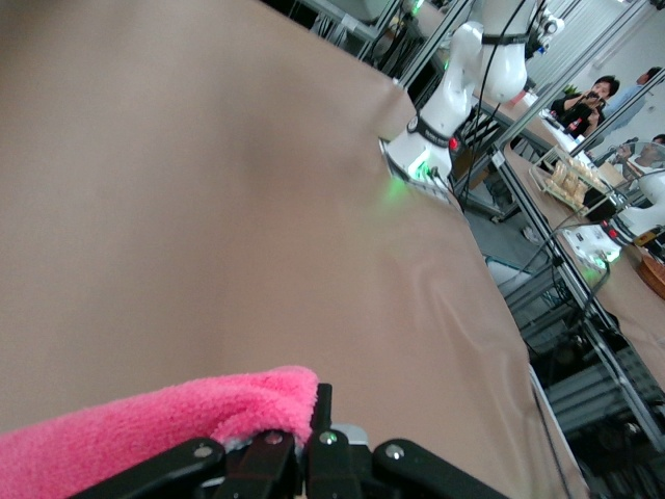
### Find the distance between the towel located at <135, 437> and the camera. I need it in mm. Number only.
146

### Estimate how far the towel located at <135, 437> lies from the point at <173, 437> in the physical scene. I need it in mm. Number only.
15

### Tell me how far into the scene the point at <84, 468> sits, measured from the camera. I need it in mm. Number only.
145

### From the camera, how far is the point at <10, 161>? I need it in mm. Number only.
529

### How far into the scene is the point at <136, 221>, counting from the camera? I need it in mm. Number only.
575

### What is the distance between the camera and the point at <123, 345>? I need it in mm. Number only.
457

### Quick one: the point at <524, 194> or the point at <173, 437>, which is farther out from the camera?
point at <524, 194>

